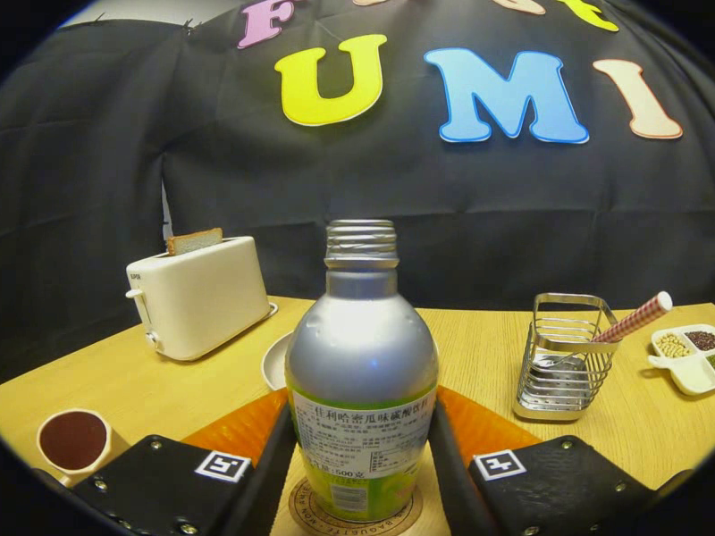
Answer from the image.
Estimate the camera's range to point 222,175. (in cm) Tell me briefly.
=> Looks like 70.1 cm.
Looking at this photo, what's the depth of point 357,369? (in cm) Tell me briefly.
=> I'd say 8.8 cm.
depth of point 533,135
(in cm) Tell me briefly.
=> It's 41.9 cm away.
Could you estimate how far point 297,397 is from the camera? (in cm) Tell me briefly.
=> Around 9.9 cm.
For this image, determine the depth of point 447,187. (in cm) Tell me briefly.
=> The depth is 50.7 cm.
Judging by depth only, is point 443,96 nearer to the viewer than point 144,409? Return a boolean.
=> false
